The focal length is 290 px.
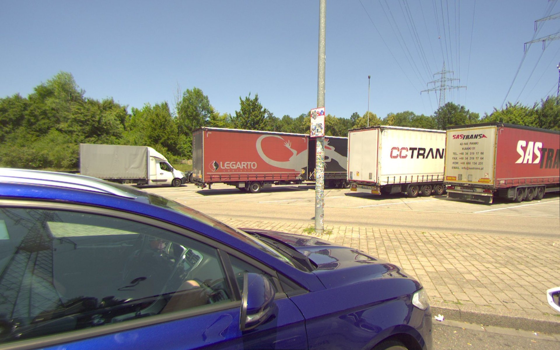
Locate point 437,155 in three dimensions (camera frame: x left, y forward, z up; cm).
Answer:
(-1003, 1856, 136)

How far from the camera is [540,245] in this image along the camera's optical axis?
5619 mm

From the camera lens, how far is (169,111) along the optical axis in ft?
148

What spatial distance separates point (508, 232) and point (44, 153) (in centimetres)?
3561

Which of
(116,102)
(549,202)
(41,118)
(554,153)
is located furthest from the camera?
(116,102)

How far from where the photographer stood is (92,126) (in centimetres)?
3648

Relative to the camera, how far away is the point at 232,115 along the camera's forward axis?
152 feet

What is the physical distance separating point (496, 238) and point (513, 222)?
4.19 meters

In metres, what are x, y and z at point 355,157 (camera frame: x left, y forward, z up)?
(-4.39, 17.32, 1.17)

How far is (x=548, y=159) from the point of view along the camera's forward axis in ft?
58.0

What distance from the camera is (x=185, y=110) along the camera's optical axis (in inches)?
1689

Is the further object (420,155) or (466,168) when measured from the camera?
(420,155)

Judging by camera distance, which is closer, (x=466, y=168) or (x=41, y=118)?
(x=466, y=168)

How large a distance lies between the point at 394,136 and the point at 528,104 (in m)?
33.6

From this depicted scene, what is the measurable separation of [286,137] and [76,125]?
30.5 metres

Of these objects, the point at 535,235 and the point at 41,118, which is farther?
the point at 41,118

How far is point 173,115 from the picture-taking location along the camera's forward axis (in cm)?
4693

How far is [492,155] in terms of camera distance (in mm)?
14141

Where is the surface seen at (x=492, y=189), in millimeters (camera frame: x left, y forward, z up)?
(-12292, 16789, -688)

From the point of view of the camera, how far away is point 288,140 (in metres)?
20.2

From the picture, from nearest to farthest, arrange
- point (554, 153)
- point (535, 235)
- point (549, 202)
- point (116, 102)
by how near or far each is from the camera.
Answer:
point (535, 235), point (549, 202), point (554, 153), point (116, 102)

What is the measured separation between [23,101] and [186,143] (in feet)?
74.3

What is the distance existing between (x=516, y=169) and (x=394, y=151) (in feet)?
21.1
